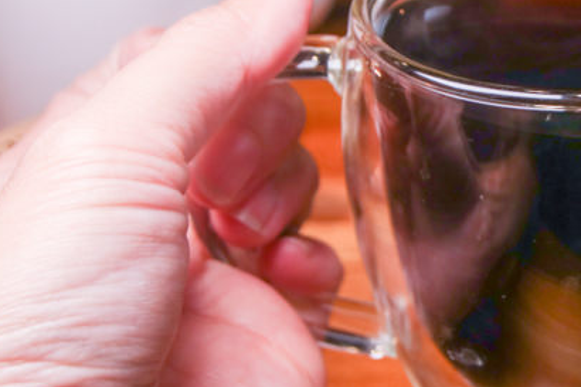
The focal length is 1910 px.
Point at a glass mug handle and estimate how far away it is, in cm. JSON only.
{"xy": [363, 313], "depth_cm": 35.7}
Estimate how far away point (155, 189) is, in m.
0.309
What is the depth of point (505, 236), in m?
0.316
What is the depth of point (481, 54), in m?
0.332
